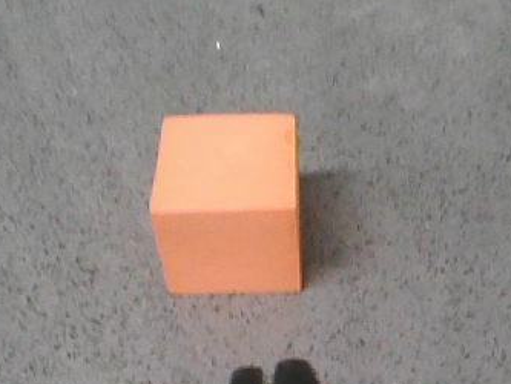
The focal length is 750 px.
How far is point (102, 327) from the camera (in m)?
0.34
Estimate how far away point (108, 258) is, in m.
0.37
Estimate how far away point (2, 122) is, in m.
0.44
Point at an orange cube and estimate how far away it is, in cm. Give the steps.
Pixel: (224, 188)
Endpoints: (222, 114), (227, 292)
Size in the image = √((227 − 222)² + (292 − 114)²) = 178 px
Actual size ≈ 8.1 cm
Distance = focal length × actual size / size in the image = 750 × 8.1 / 178 = 34.1 cm
